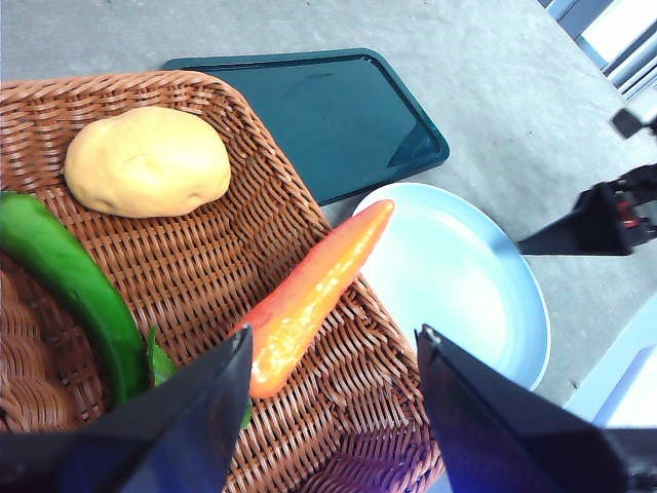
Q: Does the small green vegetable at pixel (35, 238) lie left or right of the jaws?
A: Left.
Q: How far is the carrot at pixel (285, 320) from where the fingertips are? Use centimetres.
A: 11.8cm.
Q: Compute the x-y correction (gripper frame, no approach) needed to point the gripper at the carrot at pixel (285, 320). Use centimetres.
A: 2.7cm to the left, 5.1cm down.
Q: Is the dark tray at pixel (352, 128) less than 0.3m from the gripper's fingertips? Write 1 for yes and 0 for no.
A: 0
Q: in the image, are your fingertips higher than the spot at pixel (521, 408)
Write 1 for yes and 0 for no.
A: 1.
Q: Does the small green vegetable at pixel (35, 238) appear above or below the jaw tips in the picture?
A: Above.
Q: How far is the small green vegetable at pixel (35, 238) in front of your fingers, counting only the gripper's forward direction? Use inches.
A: 4.4in.
